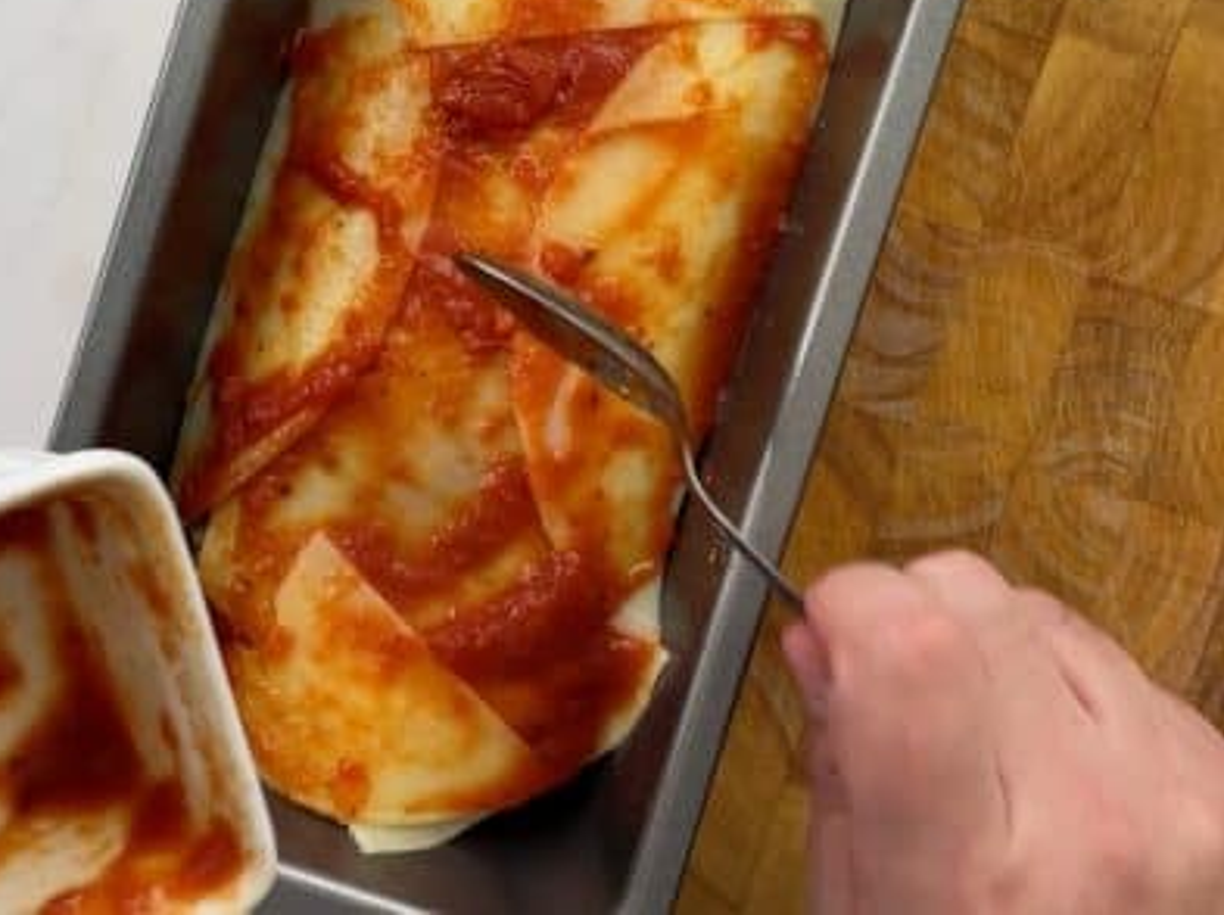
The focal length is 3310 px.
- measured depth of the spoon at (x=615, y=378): 0.63 m
